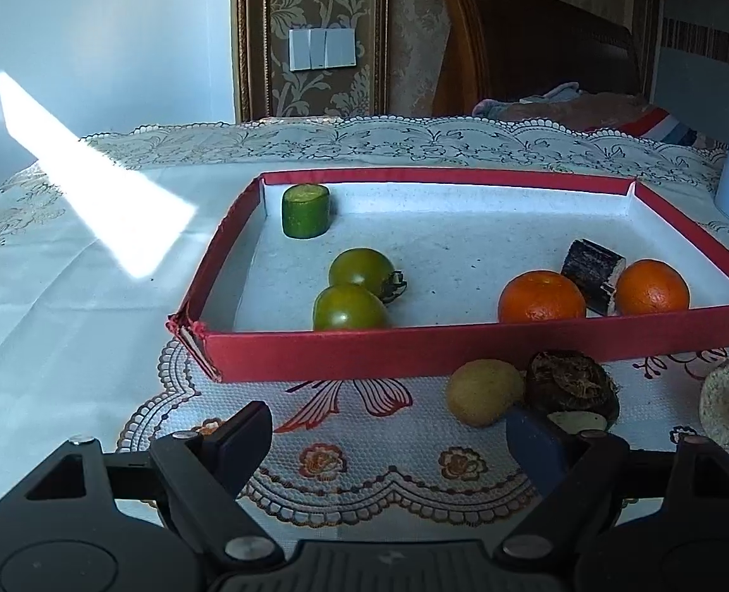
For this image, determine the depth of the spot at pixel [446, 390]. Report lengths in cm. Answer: About 18.3cm from the camera.
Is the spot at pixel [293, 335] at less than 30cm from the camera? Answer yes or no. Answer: Yes
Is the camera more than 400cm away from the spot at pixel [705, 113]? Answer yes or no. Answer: No
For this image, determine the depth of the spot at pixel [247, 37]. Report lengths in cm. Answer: The depth is 77.0cm.
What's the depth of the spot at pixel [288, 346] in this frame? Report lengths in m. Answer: It's roughly 0.184m from the lens.
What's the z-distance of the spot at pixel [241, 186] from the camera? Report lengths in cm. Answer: 41.0cm, roughly.
